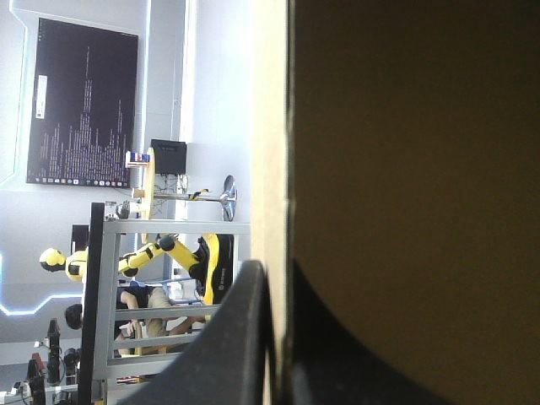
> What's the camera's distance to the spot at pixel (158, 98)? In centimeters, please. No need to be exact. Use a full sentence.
In camera coordinates, the spot at pixel (158, 98) has a depth of 634 cm.
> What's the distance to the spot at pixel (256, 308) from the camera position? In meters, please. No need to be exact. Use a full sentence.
Looking through the camera, the spot at pixel (256, 308) is about 0.09 m away.
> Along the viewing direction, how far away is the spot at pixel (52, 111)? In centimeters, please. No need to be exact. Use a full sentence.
Seen from the camera, the spot at pixel (52, 111) lies at a depth of 604 cm.
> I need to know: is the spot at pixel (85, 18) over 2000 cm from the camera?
no
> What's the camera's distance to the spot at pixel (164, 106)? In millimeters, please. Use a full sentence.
From where the picture was taken, the spot at pixel (164, 106) is about 6358 mm away.
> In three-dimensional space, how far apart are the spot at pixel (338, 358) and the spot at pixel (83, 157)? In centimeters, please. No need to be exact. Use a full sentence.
The distance from the spot at pixel (338, 358) to the spot at pixel (83, 157) is 660 cm.
